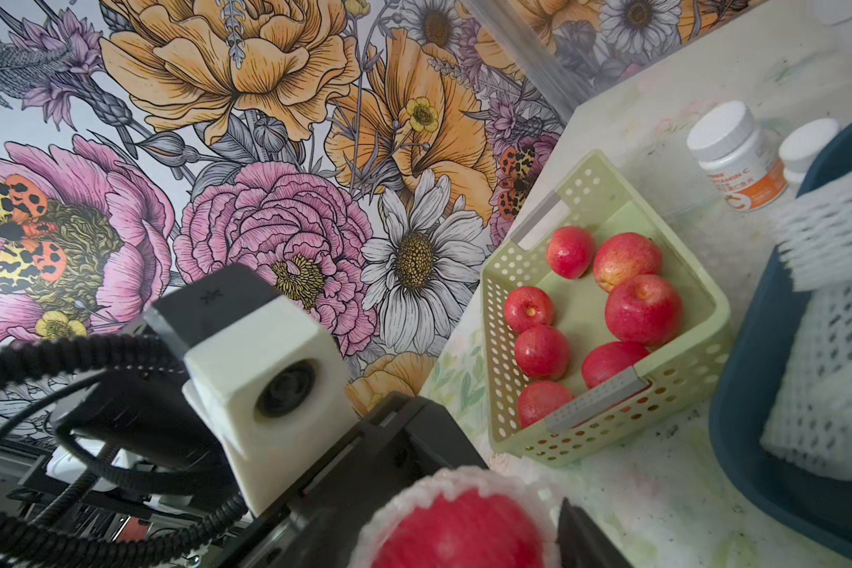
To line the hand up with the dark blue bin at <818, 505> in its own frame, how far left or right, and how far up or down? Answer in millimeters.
You'd move 199mm right and 78mm down.
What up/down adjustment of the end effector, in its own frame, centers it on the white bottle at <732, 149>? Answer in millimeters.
The gripper should go 81mm up.
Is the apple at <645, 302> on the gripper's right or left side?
Right, judging by the image.
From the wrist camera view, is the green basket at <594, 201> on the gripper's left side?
nope
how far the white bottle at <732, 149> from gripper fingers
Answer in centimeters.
33.7cm from the fingertips.
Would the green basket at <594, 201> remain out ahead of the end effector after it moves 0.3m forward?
yep
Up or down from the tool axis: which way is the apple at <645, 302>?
Move the gripper down.
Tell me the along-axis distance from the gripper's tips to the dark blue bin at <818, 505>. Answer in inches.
2.6in in the pointing direction.
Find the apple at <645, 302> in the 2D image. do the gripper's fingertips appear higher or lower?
The gripper's fingertips are lower in the 2D image.
